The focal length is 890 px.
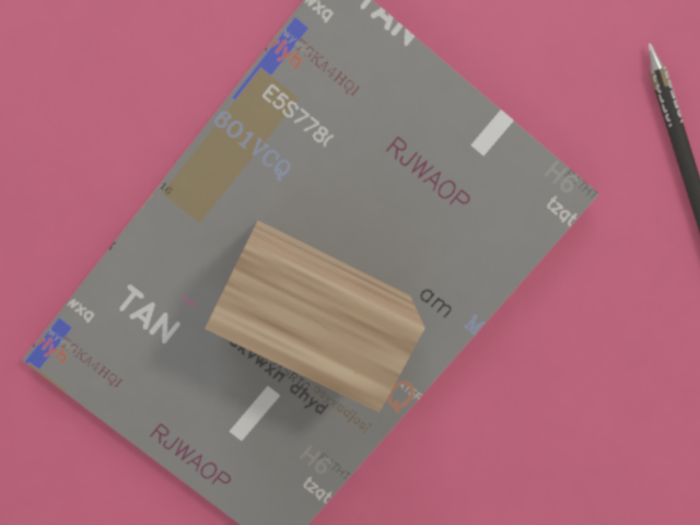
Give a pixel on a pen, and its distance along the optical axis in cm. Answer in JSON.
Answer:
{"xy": [689, 172], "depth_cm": 40.7}

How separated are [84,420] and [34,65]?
16.9cm

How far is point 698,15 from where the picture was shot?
1.318ft

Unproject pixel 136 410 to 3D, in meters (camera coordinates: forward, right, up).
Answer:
(0.415, -0.101, -0.070)

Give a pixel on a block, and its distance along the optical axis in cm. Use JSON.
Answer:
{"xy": [317, 316], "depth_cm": 35.0}

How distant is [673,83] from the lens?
0.407 m

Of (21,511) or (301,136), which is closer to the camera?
(301,136)

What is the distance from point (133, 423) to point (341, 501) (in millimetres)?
109

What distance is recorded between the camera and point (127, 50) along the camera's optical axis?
39.5 centimetres

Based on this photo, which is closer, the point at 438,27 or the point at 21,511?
the point at 438,27

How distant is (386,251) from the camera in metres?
0.405

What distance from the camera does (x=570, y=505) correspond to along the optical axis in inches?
17.43

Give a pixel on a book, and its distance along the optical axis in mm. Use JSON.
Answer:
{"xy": [343, 186], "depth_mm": 399}

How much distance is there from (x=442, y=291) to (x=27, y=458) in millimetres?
217

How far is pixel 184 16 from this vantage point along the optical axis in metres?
0.393

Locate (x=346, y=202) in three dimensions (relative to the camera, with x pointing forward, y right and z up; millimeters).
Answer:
(401, -2, 27)

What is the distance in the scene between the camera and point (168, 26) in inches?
15.51

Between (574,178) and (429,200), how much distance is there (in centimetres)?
6.5

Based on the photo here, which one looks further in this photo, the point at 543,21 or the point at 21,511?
the point at 21,511

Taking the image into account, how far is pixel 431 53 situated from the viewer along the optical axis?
0.390 m
